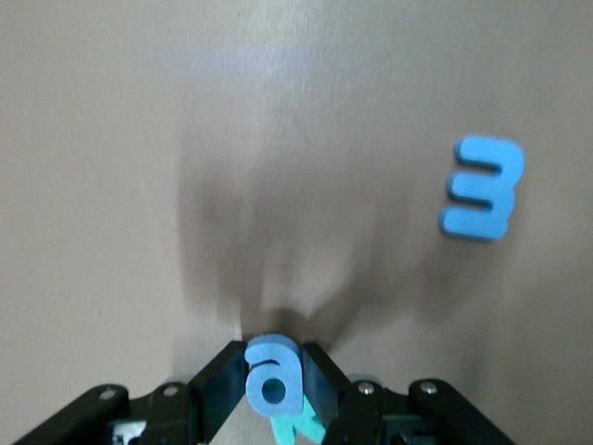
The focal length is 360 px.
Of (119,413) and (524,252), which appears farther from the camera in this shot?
(524,252)

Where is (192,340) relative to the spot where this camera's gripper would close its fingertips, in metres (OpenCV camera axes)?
(-0.039, -0.005, 0.003)

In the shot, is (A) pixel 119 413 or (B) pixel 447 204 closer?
(A) pixel 119 413

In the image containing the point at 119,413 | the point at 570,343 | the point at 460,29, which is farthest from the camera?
the point at 570,343

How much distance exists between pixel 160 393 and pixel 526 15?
0.586ft

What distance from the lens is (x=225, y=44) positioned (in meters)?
0.138

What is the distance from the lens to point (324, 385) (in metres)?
0.117

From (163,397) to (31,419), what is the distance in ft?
0.441

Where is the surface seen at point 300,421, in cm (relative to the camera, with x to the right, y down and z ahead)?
(0.1, 8.5, 15.4)

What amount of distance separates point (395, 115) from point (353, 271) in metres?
0.065

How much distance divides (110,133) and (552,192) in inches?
7.14

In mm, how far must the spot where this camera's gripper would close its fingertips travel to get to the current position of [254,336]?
13

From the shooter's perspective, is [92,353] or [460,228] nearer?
[460,228]

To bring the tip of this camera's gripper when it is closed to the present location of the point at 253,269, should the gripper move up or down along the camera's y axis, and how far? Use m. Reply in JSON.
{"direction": "up", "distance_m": 0.040}

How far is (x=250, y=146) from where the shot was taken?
0.478ft

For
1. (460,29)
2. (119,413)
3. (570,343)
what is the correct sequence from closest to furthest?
(119,413)
(460,29)
(570,343)

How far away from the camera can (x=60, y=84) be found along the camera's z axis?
0.481 feet

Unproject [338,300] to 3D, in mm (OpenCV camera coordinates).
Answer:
(17, 33, 156)

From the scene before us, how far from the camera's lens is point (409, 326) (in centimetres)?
15.7

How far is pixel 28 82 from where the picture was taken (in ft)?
0.484

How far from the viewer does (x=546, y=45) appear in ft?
0.427

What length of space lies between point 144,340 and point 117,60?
12.4 centimetres

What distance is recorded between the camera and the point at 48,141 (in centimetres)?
15.2

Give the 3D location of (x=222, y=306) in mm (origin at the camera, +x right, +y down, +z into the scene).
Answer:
(-34, 37, 161)

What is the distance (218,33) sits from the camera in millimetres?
138

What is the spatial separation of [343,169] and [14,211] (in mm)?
148

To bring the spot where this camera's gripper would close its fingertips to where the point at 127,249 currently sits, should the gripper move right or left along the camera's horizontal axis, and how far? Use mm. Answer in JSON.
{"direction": "left", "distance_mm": 66}
